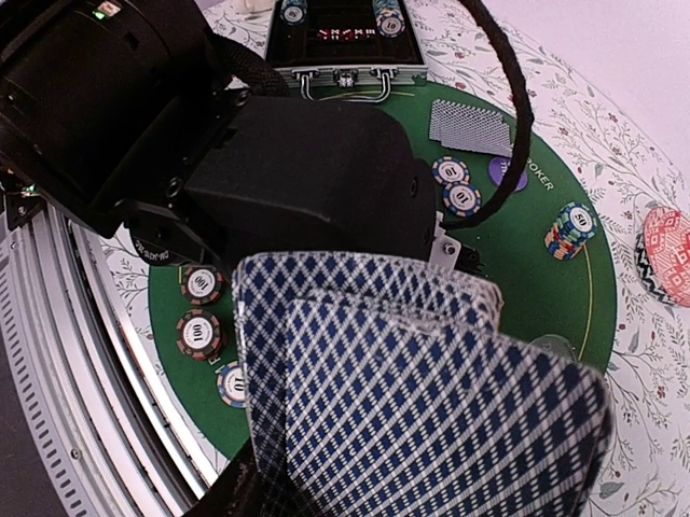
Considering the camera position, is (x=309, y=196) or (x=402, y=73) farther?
(x=402, y=73)

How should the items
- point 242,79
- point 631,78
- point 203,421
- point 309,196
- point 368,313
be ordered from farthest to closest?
point 631,78, point 203,421, point 242,79, point 309,196, point 368,313

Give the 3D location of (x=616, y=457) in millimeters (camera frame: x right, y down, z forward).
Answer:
(261, 195, 251)

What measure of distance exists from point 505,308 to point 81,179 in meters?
0.324

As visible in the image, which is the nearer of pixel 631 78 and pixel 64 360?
pixel 64 360

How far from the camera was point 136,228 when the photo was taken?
0.130m

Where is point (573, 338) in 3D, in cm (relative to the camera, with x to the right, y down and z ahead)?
(21.6, 7.9, 29.8)

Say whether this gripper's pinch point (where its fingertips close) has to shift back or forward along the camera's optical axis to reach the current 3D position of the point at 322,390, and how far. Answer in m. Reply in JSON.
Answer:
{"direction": "back", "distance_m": 0.029}

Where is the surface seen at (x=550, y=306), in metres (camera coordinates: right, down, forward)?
(0.194, 0.048, 0.312)

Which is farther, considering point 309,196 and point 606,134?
point 606,134

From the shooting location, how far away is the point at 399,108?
40.7 centimetres

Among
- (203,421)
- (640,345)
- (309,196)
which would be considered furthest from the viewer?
(640,345)

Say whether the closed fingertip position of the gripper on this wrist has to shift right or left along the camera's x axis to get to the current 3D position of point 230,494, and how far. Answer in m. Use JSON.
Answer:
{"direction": "left", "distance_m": 0.025}

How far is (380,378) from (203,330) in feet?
0.830

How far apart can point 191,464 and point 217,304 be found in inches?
5.80

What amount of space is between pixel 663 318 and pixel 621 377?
0.102 meters

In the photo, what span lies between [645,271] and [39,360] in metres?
0.630

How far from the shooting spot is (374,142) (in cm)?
8.4

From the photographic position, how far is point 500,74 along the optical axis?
447 millimetres

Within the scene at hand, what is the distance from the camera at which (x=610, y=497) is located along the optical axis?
0.235 meters

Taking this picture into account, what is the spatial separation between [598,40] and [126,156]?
24.27 inches

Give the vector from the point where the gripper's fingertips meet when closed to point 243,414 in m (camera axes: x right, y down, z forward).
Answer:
(-0.086, 0.078, 0.181)

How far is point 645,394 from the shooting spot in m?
0.273

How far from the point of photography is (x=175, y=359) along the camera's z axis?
0.291 m

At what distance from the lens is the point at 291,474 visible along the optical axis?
0.233 ft

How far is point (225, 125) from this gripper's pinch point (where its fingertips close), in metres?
0.099

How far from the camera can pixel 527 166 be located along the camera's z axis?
37.6 cm
